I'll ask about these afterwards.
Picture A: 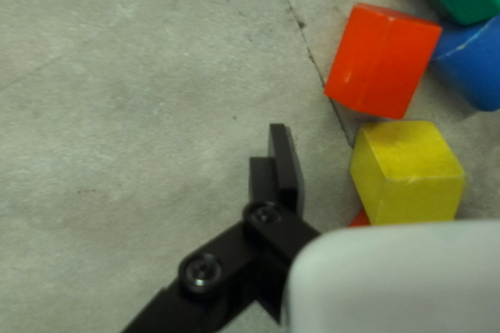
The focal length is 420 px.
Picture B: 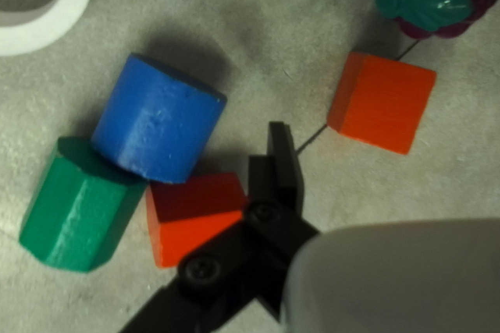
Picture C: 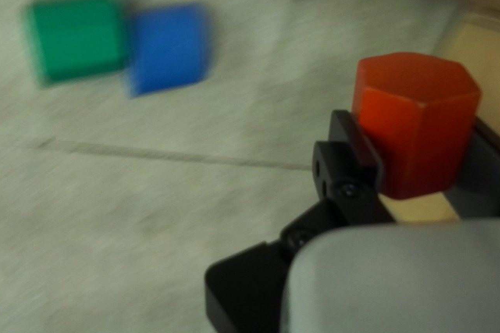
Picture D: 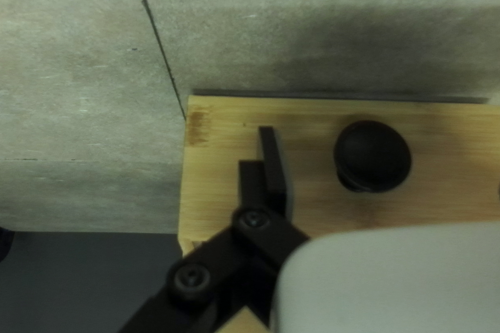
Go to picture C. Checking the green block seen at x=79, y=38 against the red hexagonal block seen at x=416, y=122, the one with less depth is the red hexagonal block.
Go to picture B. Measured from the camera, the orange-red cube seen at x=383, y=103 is 18.7 cm away.
